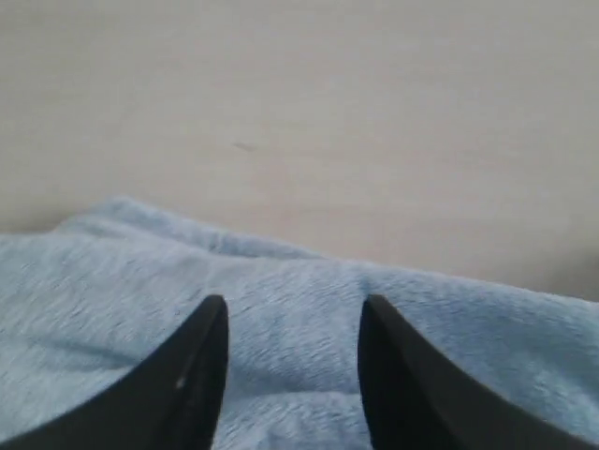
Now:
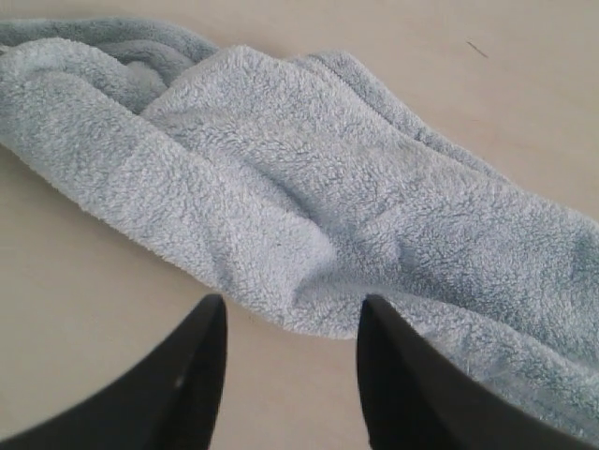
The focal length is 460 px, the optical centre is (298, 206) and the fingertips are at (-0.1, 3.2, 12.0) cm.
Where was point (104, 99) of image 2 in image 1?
out of view
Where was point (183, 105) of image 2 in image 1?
out of view
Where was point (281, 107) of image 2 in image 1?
[52, 276]
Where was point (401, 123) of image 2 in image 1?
[195, 235]
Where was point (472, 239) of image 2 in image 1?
[273, 323]
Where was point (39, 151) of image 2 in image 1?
out of view
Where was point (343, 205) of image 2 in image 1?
[140, 344]
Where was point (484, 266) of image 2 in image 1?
[296, 343]
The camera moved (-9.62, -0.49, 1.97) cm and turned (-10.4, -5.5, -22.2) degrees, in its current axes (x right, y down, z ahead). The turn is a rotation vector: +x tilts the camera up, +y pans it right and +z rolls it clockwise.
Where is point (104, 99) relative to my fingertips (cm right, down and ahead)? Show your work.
In image 1: out of view, so can't triangulate
Depth ~ 23.7 cm
Right of the camera = (x - centre x) * depth / focal length = (104 - 298) * 23.7 / 460 = -10.0 cm
Down from the camera = (y - centre y) * depth / focal length = (99 - 206) * 23.7 / 460 = -5.5 cm
Offset = (right, down, depth) - fingertips = (-10.0, -5.5, 23.7) - (-0.1, 3.2, 12.0) = (-9.9, -8.7, 11.7) cm
Between the fingers? no
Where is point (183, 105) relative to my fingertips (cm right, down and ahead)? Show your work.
In image 1: out of view, so can't triangulate
Depth ~ 23.7 cm
Right of the camera = (x - centre x) * depth / focal length = (183 - 298) * 23.7 / 460 = -5.9 cm
Down from the camera = (y - centre y) * depth / focal length = (105 - 206) * 23.7 / 460 = -5.2 cm
Offset = (right, down, depth) - fingertips = (-5.9, -5.2, 23.7) - (-0.1, 3.2, 12.0) = (-5.8, -8.4, 11.7) cm
Between the fingers? no
